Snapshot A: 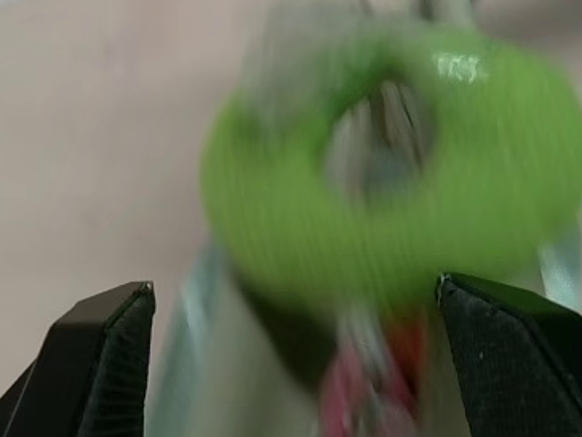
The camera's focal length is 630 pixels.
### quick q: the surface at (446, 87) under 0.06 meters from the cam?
No.

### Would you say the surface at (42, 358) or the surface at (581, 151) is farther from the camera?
The surface at (581, 151).

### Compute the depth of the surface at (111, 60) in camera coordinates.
0.519 meters.

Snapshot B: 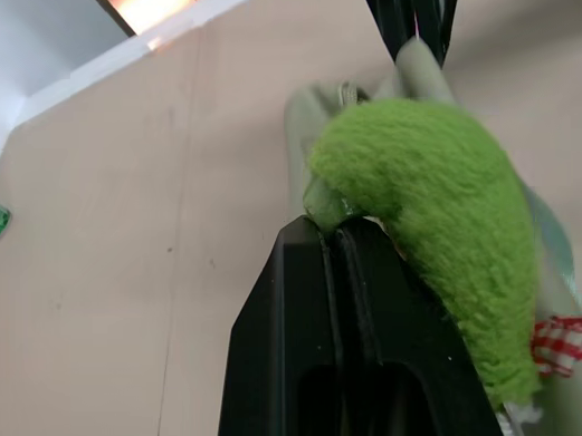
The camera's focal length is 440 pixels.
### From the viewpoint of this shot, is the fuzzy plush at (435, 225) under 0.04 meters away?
No.

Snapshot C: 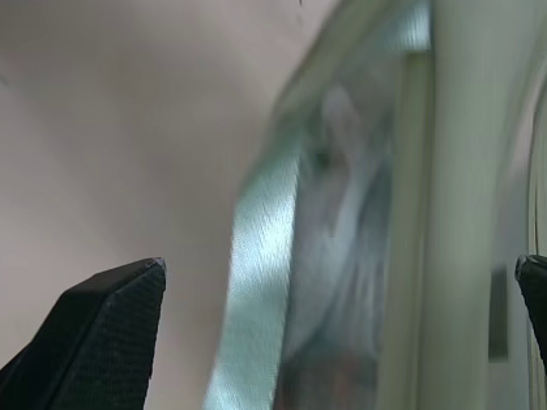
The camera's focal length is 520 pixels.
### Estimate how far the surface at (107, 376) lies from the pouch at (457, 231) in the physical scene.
0.066 meters.

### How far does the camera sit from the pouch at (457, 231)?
0.097 meters.

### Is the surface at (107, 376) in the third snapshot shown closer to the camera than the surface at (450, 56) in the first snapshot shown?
Yes.

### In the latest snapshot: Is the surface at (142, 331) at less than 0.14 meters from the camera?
Yes.

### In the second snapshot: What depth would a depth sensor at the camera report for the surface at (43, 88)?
0.806 meters.

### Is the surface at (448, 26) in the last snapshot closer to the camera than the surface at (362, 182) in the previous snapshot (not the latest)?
No.

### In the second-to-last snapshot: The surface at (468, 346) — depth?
0.070 meters.

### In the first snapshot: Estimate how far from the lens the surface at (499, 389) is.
0.081 meters.

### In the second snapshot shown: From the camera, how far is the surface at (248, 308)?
0.067 meters.

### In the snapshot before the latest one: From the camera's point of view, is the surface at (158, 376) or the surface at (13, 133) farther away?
The surface at (13, 133).

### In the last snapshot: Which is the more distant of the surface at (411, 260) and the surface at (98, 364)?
The surface at (411, 260).

